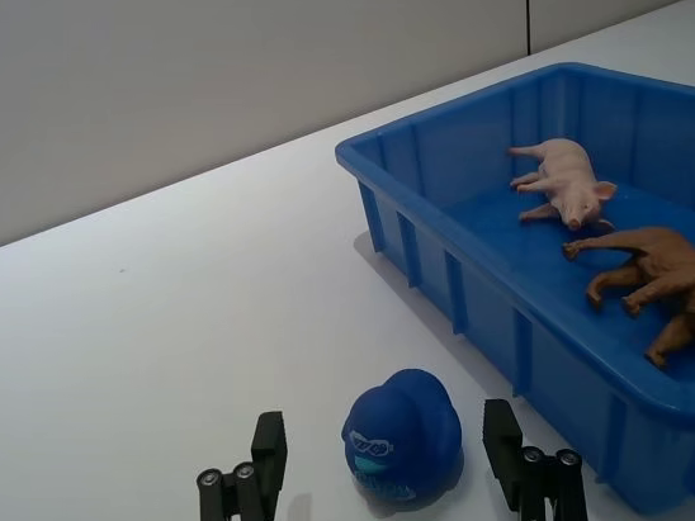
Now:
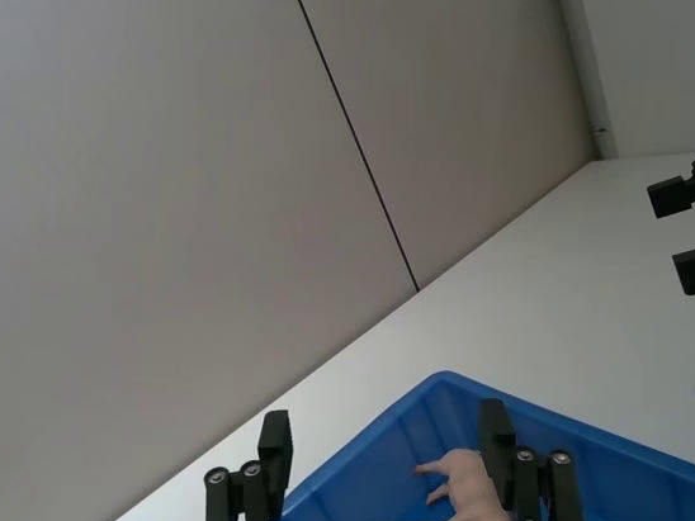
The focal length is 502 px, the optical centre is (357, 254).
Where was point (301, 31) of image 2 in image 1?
out of view
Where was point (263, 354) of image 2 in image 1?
[360, 63]
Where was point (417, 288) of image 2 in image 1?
[530, 52]
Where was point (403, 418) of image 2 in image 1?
[515, 92]
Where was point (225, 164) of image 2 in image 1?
out of view
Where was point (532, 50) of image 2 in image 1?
out of view
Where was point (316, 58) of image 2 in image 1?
out of view
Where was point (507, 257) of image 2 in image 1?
[641, 40]
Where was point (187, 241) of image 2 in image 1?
out of view
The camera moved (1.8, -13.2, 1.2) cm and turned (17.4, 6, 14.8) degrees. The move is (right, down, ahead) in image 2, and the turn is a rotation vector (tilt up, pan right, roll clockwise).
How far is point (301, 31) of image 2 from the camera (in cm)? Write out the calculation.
Same point in image 1: out of view, so can't triangulate
Depth ≈ 54.5 cm
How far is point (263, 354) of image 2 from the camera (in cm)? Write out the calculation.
Same point in image 1: (360, 63)
Lens distortion: small
With the camera's turn undone = (360, 63) rotated by (-17.4, -6, -14.8) degrees = (282, 233)
Disparity in y = 233 - 354 = -121 px
Pixels from centre = 233 - 254 = -21 px
Depth = (focal length * move down - pixels from centre * move ahead) / disparity = (502 * (-13.2) - (-21) * 1.2) / (-121) = (-6626.4 - (-25.2)) / (-121) = -6601.2 / (-121) = 54.6 cm
